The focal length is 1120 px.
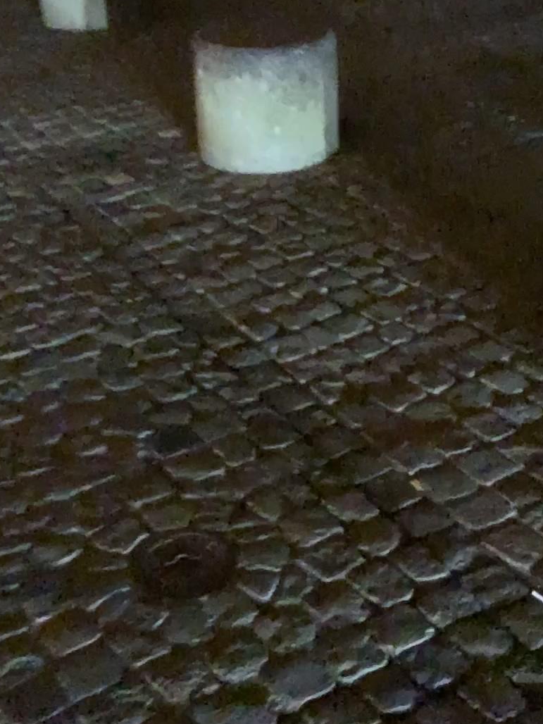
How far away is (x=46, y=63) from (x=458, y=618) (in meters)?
3.64

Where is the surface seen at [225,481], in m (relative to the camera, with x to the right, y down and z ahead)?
(-0.09, 0.23, 2.23)

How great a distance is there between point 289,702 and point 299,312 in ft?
4.10

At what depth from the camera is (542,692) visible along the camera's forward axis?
176 cm

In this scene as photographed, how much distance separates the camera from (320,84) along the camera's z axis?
144 inches

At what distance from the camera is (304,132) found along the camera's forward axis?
366 cm

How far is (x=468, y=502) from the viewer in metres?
2.16

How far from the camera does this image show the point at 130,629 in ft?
6.17

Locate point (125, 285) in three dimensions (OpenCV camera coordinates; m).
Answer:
(-0.39, -0.20, 2.99)

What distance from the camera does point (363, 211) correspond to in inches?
132

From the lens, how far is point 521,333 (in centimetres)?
268

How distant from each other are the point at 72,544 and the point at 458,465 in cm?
76

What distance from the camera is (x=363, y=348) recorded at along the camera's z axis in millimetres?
2655

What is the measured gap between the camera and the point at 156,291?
2953 millimetres

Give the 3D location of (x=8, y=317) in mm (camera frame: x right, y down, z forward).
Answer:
(-657, -113, 2841)
